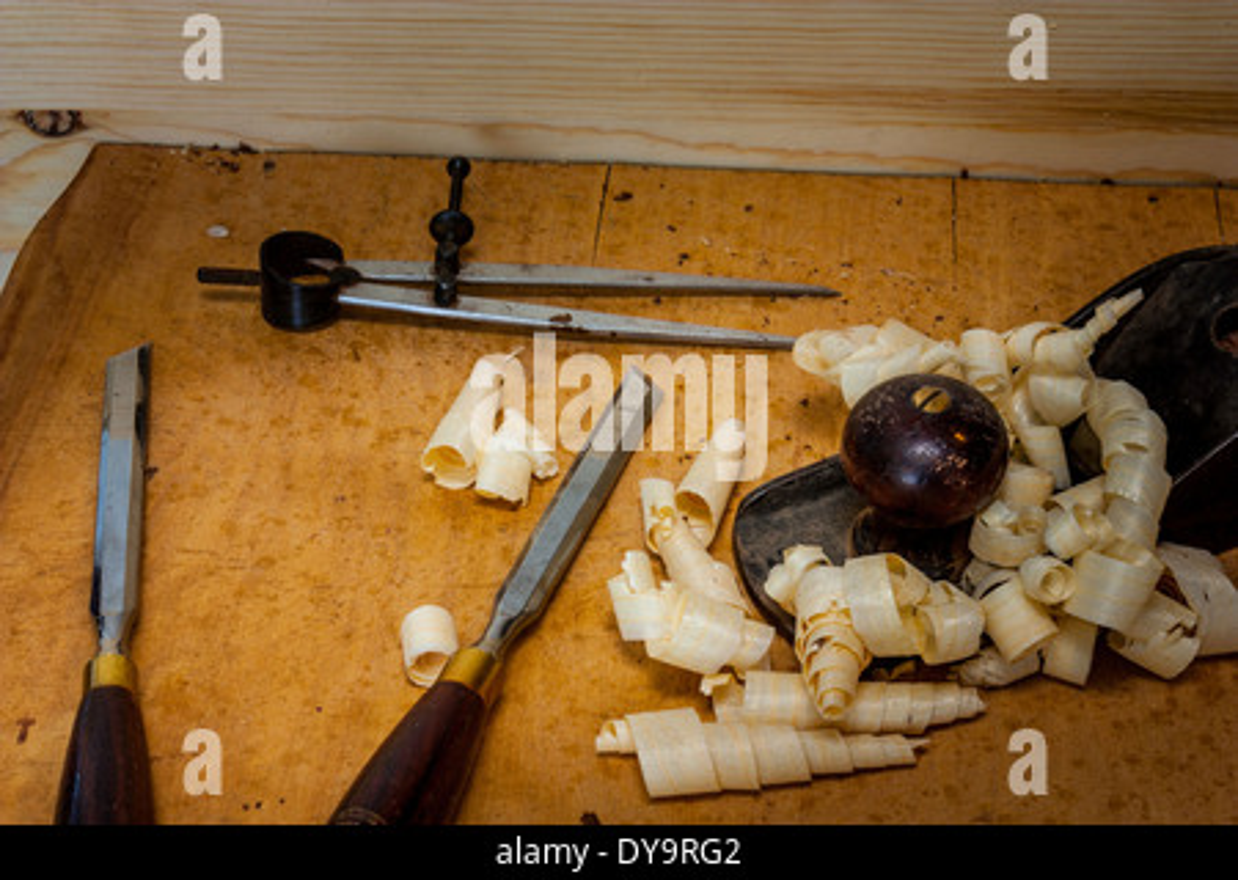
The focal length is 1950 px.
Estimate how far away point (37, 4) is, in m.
0.782
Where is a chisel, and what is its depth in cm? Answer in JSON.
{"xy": [116, 576], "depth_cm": 64.1}
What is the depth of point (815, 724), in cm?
61.9
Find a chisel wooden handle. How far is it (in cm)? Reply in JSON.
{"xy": [427, 752], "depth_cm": 57.7}
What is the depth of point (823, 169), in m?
0.826
